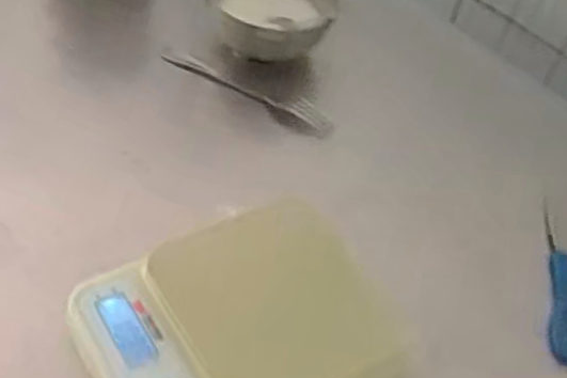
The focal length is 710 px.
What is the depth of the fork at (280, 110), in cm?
67.0
